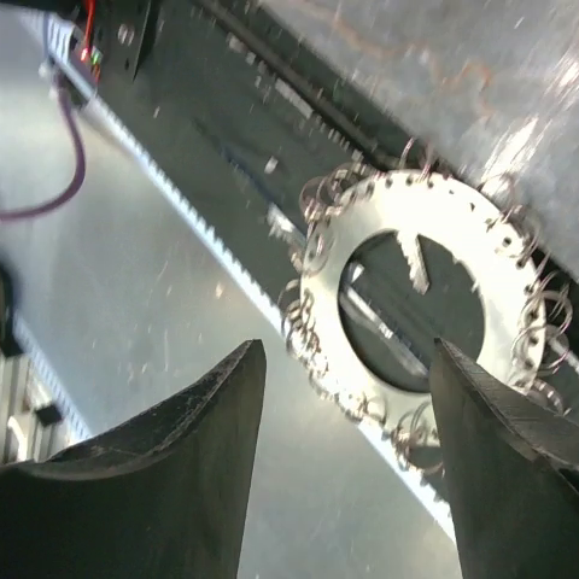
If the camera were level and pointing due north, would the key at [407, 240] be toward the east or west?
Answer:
east
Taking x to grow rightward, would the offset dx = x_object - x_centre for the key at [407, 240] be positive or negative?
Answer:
positive
